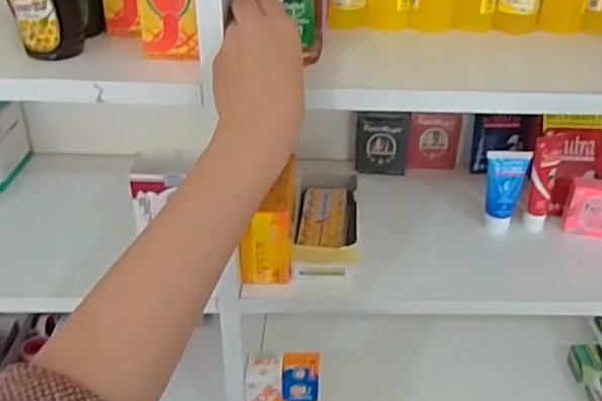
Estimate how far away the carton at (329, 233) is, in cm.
61.7
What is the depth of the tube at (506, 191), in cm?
63.4
